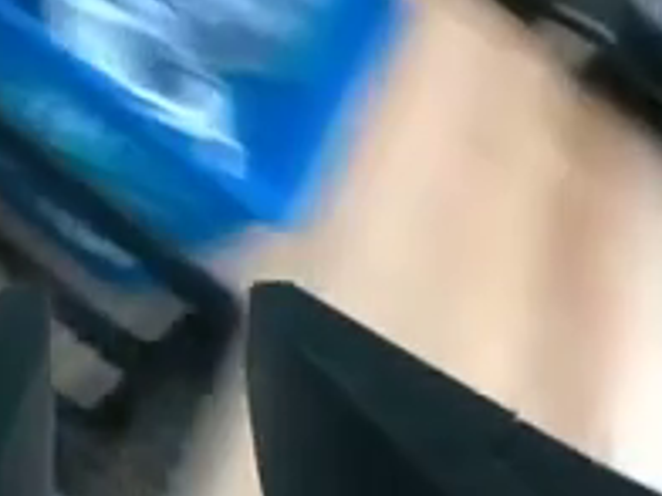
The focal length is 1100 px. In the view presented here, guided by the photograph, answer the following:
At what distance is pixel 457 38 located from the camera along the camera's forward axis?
1.740 feet

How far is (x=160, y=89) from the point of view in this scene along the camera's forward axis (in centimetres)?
32.8

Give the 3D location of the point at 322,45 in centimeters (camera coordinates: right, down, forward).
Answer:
(-0.4, -6.8, 37.4)

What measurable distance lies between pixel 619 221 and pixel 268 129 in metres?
0.209

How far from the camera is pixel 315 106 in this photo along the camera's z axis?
0.331m

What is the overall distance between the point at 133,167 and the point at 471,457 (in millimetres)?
190

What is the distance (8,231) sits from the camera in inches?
9.10

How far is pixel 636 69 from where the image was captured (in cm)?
59.4

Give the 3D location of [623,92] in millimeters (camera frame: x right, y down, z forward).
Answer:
(142, -80, 598)

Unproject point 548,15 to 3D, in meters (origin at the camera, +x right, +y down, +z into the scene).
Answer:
(0.107, -0.120, 0.590)

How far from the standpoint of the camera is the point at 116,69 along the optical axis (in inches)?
12.64

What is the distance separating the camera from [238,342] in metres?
0.227

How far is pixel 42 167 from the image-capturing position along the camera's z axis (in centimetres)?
22.4

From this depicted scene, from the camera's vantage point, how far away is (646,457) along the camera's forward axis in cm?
40.2

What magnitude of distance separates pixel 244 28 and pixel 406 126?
0.106 metres
